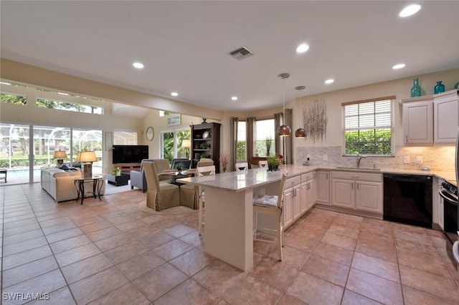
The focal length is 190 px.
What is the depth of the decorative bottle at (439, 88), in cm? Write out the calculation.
Opposite edges: (439, 80), (439, 93)
Actual size ≈ 22.0 cm
Apparent size = 93 − 80 = 13 px
Depth = focal length × actual size ÷ apparent size = 190 × 22.0 ÷ 13 = 321.5 cm
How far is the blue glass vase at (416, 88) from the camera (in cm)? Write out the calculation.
Opposite edges: (416, 78), (416, 97)
Actual size ≈ 35.4 cm
Apparent size = 97 − 78 = 19 px
Depth = focal length × actual size ÷ apparent size = 190 × 35.4 ÷ 19 = 354.0 cm
